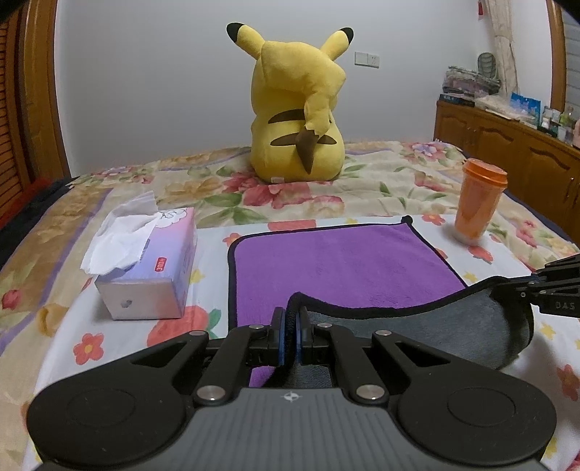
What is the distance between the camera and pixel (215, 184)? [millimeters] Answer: 614 millimeters
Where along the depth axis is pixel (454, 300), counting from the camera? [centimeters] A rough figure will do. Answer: 22 centimeters
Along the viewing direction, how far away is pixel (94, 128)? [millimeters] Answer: 1166 millimeters
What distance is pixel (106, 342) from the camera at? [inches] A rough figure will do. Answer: 8 inches
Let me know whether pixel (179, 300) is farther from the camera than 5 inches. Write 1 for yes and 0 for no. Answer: 1
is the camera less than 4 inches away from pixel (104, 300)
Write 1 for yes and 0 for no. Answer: 0
